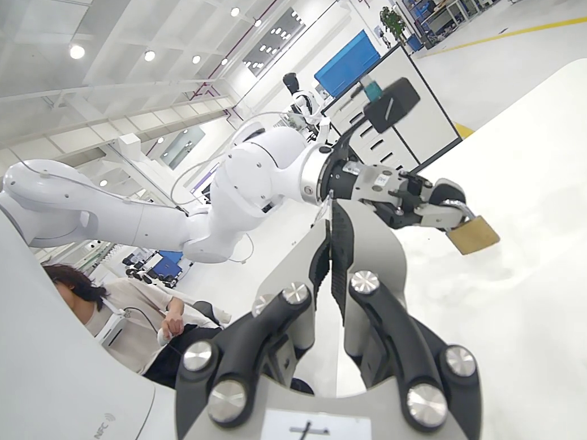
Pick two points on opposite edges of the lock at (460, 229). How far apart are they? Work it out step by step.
True size: about 4.2 cm
Edges: (449, 239), (477, 216)
Size in pixels = sqrt((477 - 449)^2 + (239 - 216)^2) = 36 px
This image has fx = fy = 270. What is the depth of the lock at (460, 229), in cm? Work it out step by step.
Depth = focal length * true size / size in pixels = 270 * 4.2 / 36 = 31.5 cm
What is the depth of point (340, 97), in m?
2.031
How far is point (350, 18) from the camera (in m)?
5.903
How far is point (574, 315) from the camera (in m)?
0.217
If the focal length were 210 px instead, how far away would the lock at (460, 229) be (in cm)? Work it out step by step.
Depth = focal length * true size / size in pixels = 210 * 4.2 / 36 = 24.5 cm
